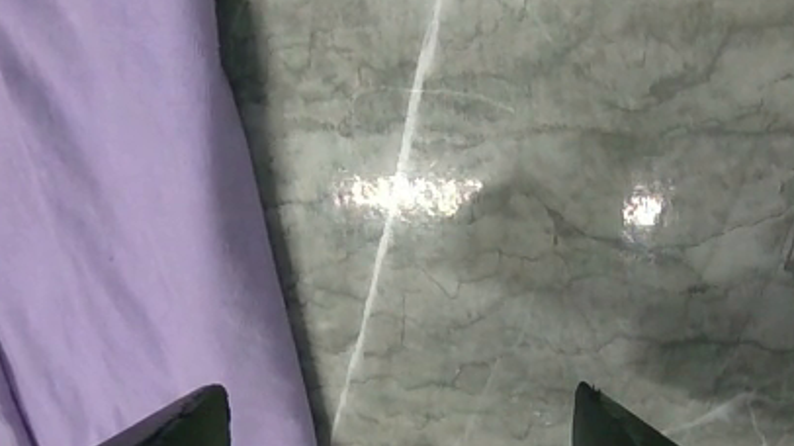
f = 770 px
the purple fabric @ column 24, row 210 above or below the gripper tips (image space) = above
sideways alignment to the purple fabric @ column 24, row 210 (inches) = left: 4.7
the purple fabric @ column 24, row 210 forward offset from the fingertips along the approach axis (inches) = 3.6
